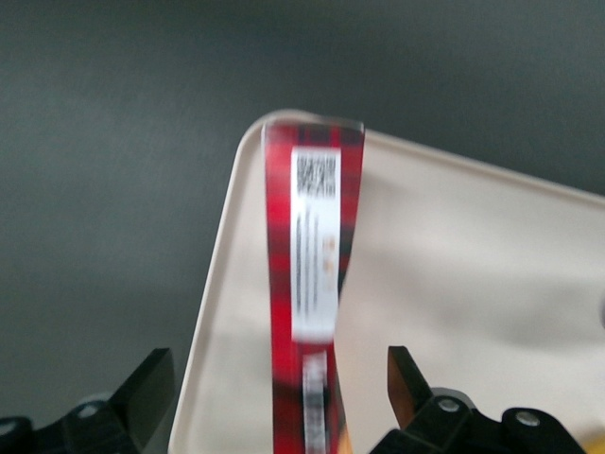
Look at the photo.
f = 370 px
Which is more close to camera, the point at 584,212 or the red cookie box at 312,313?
red cookie box at 312,313
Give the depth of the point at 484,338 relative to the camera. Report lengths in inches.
10.4
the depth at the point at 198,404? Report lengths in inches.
10.2
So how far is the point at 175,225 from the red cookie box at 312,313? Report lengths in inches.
5.8
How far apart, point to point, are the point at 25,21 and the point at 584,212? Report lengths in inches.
15.3
